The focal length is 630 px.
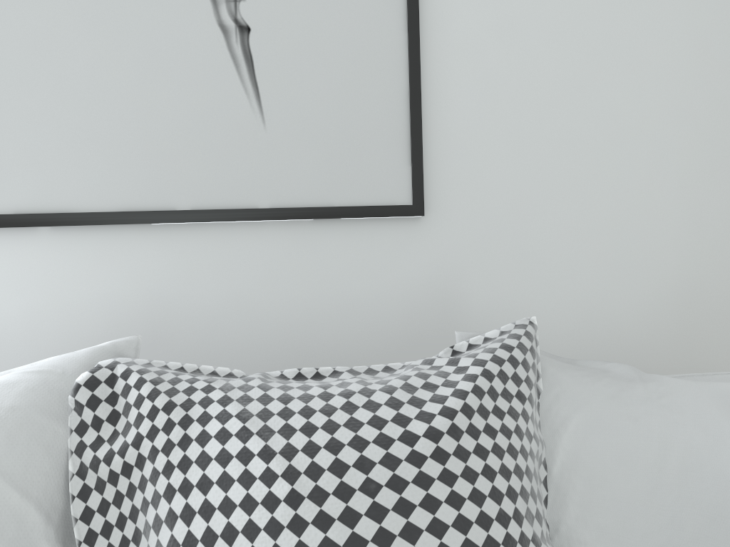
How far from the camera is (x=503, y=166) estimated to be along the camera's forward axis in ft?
3.74

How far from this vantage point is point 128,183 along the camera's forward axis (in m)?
0.97

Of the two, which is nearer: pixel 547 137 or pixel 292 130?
pixel 292 130

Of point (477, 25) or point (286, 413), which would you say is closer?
point (286, 413)

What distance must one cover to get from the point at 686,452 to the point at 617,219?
61 cm

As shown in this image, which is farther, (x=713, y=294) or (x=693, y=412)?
(x=713, y=294)

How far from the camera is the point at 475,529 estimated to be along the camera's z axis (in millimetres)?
570

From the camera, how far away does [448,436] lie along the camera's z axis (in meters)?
0.61

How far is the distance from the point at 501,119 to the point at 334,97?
307 millimetres

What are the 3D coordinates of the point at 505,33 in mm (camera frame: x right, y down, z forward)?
(249, -427, 1125)

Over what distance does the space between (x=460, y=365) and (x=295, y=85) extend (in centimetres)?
57

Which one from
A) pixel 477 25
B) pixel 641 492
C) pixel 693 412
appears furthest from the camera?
pixel 477 25

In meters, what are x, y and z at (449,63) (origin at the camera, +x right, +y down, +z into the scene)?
(0.15, -0.37, 1.10)

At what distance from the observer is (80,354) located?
0.70 metres

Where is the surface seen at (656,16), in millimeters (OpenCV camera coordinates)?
(553, -488, 1201)

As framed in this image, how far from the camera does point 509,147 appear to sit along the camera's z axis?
1.14 meters

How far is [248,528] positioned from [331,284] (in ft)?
1.85

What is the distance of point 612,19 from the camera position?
1.18m

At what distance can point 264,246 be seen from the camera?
104cm

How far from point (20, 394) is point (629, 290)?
1.04 meters

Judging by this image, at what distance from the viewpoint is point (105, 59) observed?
954 millimetres

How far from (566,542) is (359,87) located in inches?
29.3

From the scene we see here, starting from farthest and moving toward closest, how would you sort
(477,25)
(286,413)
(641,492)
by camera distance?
1. (477,25)
2. (641,492)
3. (286,413)
